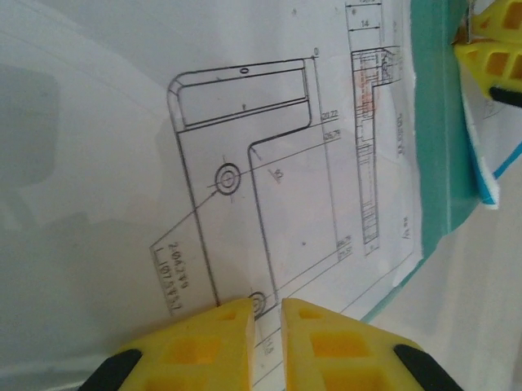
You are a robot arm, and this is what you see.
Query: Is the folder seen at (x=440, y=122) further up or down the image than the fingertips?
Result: In the image, the folder seen at (x=440, y=122) appears further up.
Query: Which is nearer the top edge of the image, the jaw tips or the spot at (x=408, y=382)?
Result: The jaw tips are nearer the top of the image than the spot at (x=408, y=382).
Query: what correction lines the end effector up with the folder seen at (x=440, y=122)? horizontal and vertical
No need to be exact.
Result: Slide 4 inches to the right and 1 inch up.
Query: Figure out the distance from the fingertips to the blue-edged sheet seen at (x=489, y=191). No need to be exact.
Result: 8 inches away.
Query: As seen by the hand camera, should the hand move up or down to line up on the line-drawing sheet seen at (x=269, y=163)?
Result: Up in the wrist-cam view.
